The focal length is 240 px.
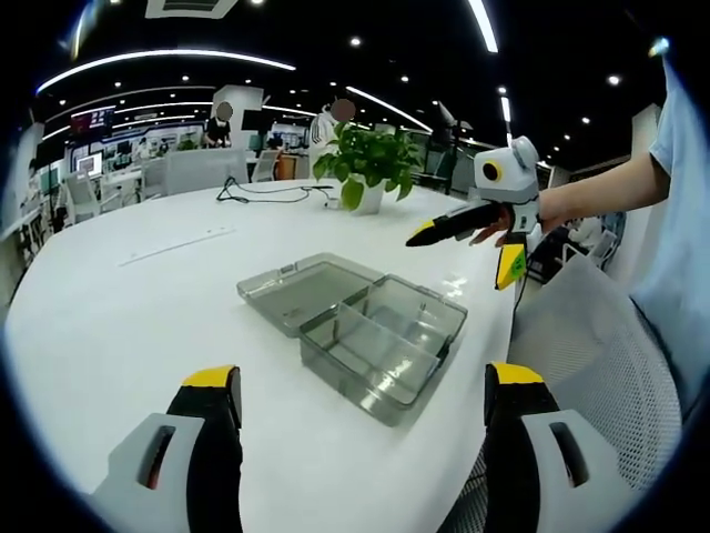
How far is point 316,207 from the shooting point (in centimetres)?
75.3

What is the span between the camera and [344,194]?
673 millimetres

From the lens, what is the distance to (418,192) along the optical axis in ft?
5.110

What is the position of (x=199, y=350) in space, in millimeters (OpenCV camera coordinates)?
(-169, 89, 190)

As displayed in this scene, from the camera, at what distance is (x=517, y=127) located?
3.517m

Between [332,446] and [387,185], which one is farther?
[387,185]

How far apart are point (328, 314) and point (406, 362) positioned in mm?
98

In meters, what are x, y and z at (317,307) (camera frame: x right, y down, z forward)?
(-0.048, 0.047, 0.255)

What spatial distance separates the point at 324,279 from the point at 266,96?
5927 millimetres

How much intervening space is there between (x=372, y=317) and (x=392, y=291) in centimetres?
4.4

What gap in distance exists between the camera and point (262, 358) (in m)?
0.207

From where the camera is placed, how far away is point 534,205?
0.213 m

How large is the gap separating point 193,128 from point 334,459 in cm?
633.5

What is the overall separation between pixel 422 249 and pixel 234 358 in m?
0.465

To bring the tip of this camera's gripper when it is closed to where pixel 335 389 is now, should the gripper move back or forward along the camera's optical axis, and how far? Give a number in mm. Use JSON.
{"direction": "forward", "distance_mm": 75}

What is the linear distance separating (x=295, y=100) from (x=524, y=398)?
6.020 metres

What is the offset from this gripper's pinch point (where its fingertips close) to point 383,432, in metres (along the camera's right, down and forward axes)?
(0.015, 0.080, 0.042)

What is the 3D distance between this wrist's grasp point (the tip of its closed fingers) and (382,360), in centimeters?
12.5

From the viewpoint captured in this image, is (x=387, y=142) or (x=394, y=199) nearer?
(x=387, y=142)

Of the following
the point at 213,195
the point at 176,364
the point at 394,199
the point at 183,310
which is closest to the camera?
the point at 176,364

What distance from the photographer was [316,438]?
145mm

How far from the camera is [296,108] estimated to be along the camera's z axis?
4485 mm

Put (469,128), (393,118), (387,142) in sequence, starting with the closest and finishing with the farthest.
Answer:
1. (387,142)
2. (469,128)
3. (393,118)

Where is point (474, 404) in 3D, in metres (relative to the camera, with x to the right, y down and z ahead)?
(0.114, 0.141, 0.186)

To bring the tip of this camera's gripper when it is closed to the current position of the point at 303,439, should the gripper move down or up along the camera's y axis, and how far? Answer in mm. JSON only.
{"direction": "down", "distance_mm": 77}

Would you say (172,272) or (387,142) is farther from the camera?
(387,142)

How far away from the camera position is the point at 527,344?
263mm
